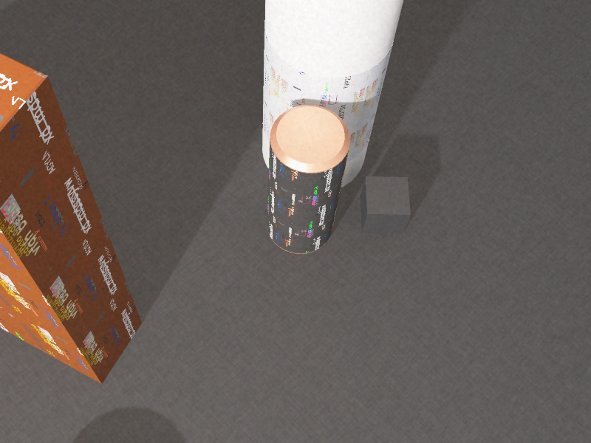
Does the can located at (305, 176) appear closer to the camera than the spot at pixel (66, 294) in this picture?
[A] No
[B] Yes
Answer: [A] No
How much distance separates the camera from the spot at pixel (378, 126)?
[A] 17.7 cm
[B] 67.2 cm
[C] 34.5 cm
Answer: [B] 67.2 cm
Can you tell how far the spot at pixel (399, 206) is from the camera?
[A] 109.9 cm
[B] 59.8 cm
Answer: [B] 59.8 cm
Check: the spot at pixel (60, 309) nearer than 30 cm to camera?
[A] No
[B] Yes
Answer: [A] No
Depth reading at the spot at pixel (586, 101)?
[A] 130.4 cm
[B] 69.5 cm
Answer: [B] 69.5 cm
What's the range from the camera to the spot at pixel (276, 418)?
[A] 99.3 cm
[B] 55.3 cm
Answer: [B] 55.3 cm
